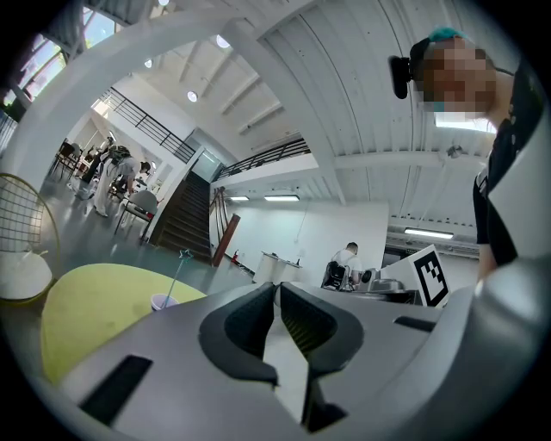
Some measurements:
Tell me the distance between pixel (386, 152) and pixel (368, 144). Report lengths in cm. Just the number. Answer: 28.1
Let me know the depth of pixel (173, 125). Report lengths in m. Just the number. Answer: 4.163
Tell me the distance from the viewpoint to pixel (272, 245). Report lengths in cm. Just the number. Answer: 353.3
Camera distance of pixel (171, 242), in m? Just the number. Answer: 2.102
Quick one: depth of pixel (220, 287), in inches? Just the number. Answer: 72.7
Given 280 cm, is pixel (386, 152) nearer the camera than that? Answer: yes
